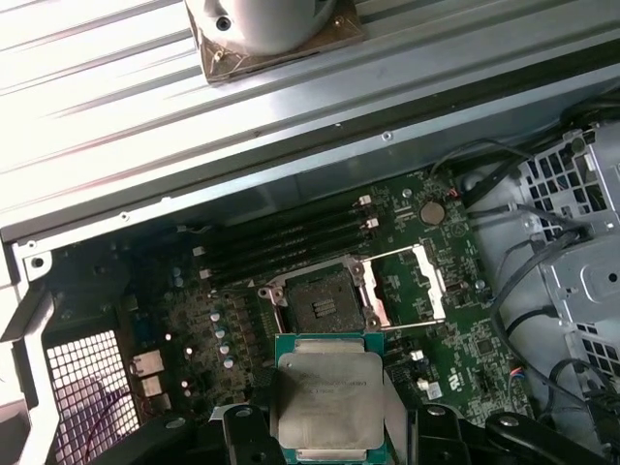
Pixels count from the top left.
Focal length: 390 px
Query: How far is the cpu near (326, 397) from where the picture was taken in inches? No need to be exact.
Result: 6 inches or so.
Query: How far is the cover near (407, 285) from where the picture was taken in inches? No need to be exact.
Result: 13 inches or so.
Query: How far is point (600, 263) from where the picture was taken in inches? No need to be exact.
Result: 10 inches or so.
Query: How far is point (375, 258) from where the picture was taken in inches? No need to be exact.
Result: 13 inches or so.
